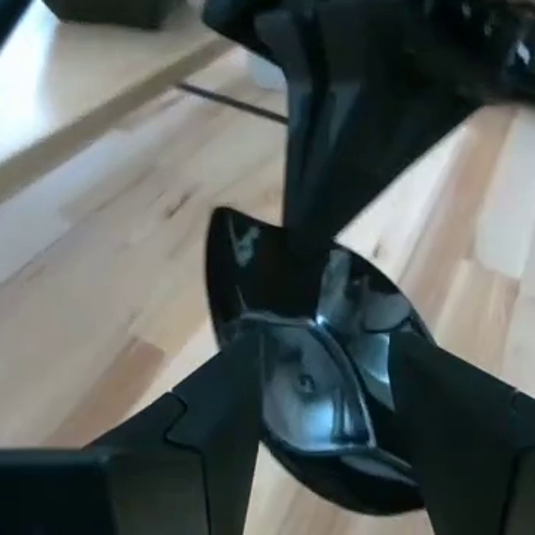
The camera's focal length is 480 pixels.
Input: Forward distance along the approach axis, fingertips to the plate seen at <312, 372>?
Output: 21 millimetres
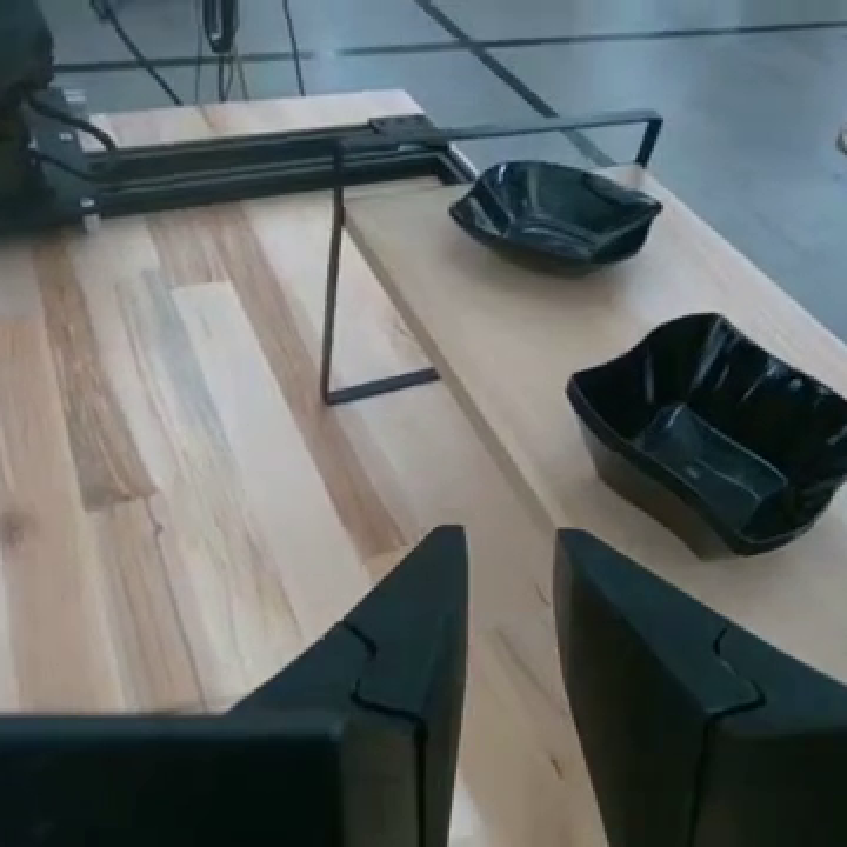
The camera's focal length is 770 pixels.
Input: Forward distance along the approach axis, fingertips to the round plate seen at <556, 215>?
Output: 301 millimetres
